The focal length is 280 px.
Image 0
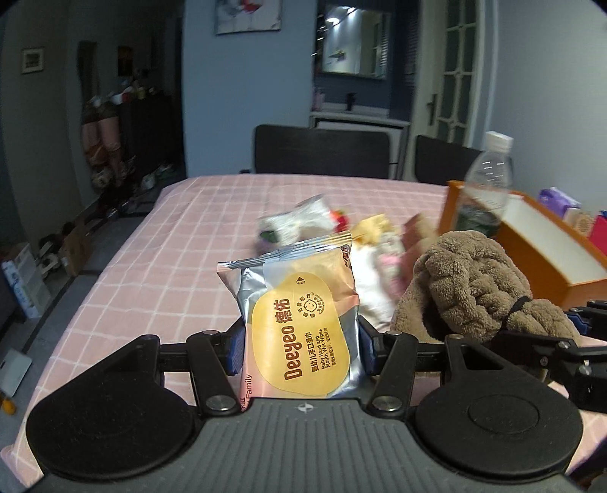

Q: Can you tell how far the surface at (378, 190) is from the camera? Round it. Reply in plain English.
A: The distance from the camera to the surface at (378, 190) is 68 centimeters.
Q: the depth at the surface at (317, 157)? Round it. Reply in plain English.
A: The estimated depth of the surface at (317, 157) from the camera is 77 centimeters.
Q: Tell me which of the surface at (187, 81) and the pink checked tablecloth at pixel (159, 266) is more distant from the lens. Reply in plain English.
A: Looking at the surface at (187, 81) and the pink checked tablecloth at pixel (159, 266), the one further back is the surface at (187, 81).
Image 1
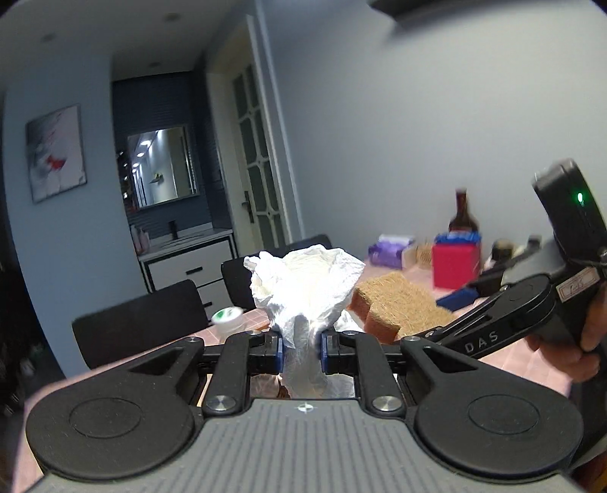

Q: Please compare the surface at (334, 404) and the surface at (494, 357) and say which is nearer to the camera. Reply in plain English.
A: Comparing the surface at (334, 404) and the surface at (494, 357), the smaller distance from the camera belongs to the surface at (334, 404).
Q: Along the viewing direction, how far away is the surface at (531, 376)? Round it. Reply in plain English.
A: The surface at (531, 376) has a depth from the camera of 31 centimeters.
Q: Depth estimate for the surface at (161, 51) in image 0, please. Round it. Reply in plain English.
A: From where the picture was taken, the surface at (161, 51) in image 0 is about 288 centimeters away.
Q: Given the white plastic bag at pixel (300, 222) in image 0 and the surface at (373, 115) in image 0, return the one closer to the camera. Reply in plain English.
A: For the white plastic bag at pixel (300, 222) in image 0 versus the surface at (373, 115) in image 0, closer to the camera is the white plastic bag at pixel (300, 222) in image 0.
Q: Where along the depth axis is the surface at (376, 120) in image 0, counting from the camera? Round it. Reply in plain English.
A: The camera sees the surface at (376, 120) in image 0 at a depth of 193 centimeters.
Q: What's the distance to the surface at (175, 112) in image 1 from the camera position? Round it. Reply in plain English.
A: From where the picture was taken, the surface at (175, 112) in image 1 is about 221 centimeters away.
